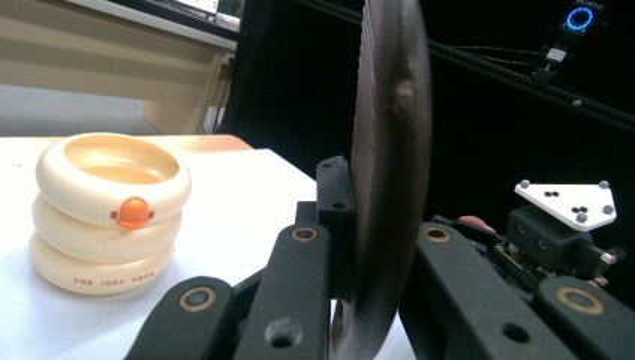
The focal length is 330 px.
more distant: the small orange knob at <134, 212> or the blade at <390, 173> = the small orange knob
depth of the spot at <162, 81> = 1623 millimetres
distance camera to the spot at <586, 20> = 868 millimetres
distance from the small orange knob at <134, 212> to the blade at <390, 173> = 207 millimetres
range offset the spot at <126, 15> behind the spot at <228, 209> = 888 millimetres
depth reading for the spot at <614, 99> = 890 millimetres
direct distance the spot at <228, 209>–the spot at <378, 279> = 373 millimetres
